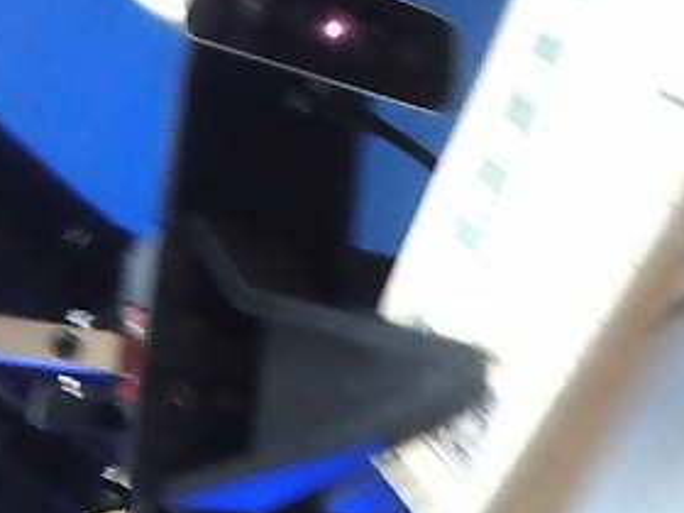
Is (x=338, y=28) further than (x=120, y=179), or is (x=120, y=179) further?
(x=120, y=179)

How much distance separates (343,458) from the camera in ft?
0.691

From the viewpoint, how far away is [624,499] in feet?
1.261

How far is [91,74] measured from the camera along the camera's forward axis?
1.835ft

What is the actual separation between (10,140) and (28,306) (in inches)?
1.93

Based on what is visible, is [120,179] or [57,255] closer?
[57,255]

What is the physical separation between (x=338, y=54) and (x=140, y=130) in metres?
0.318

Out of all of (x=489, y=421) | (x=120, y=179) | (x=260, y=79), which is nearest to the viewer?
(x=489, y=421)

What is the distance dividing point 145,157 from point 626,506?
305mm

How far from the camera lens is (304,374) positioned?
0.221 metres

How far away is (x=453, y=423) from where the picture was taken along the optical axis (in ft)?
0.649

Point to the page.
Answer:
(611, 221)

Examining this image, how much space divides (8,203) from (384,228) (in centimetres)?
27.4

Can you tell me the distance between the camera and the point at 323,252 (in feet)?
0.874

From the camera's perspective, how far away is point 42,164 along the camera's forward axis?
0.329 metres

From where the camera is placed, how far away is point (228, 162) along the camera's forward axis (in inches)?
10.12

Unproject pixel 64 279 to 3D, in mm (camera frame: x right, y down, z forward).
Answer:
(-78, 7, 320)

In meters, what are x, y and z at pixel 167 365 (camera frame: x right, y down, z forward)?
(-0.036, 0.023, 0.231)
